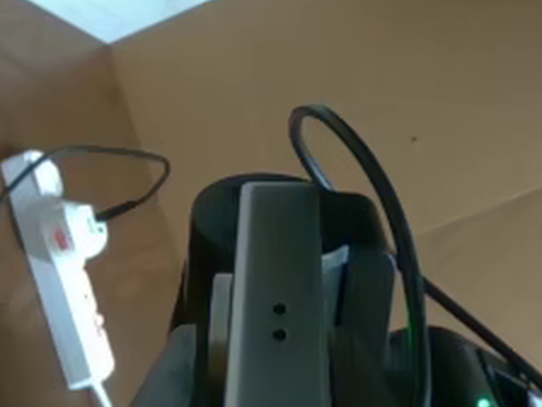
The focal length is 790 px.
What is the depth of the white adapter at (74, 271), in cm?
68.6
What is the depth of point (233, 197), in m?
0.274
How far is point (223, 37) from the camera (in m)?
1.113
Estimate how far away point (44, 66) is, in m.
0.887
